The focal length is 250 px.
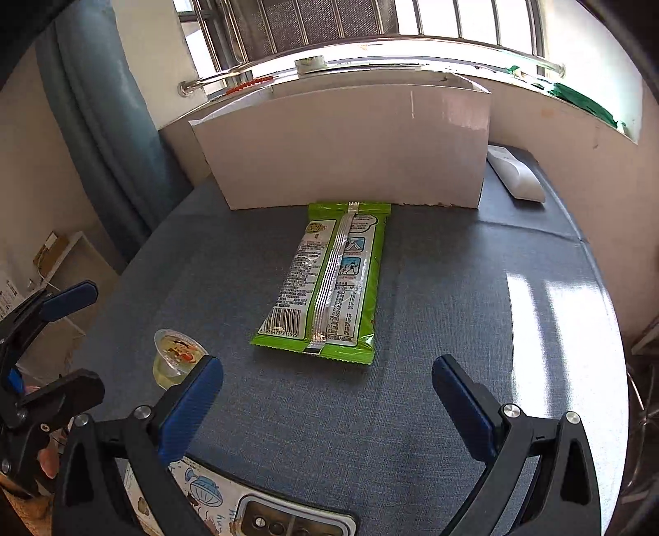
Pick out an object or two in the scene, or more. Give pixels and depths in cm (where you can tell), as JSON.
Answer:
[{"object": "white cardboard box", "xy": [346, 144], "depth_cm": 19.9}, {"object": "white remote", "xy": [517, 173], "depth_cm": 20.6}, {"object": "blue curtain", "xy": [95, 136]}, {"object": "green snack packet", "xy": [330, 280], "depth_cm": 17.1}]

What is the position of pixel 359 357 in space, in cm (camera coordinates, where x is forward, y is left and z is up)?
(14.1, -2.0, -4.1)

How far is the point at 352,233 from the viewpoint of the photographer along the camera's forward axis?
0.198m

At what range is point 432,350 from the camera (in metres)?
0.144

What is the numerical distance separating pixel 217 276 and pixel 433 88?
24.7 centimetres

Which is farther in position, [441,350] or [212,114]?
[212,114]

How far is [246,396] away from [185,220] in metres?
0.274

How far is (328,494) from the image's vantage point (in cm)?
10.2

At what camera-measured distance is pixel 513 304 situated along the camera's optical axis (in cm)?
14.7

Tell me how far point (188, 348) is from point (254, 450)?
8.2cm

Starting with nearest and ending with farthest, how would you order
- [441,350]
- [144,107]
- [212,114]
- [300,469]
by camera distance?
[300,469] < [441,350] < [212,114] < [144,107]

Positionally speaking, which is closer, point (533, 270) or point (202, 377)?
point (202, 377)

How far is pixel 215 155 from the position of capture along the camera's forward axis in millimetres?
229

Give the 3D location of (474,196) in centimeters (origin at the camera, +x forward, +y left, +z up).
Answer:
(20.5, -14.6, 8.7)

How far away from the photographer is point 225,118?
0.625ft

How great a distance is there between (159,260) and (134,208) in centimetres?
48.4

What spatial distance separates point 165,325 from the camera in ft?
0.650

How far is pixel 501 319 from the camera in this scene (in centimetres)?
14.3
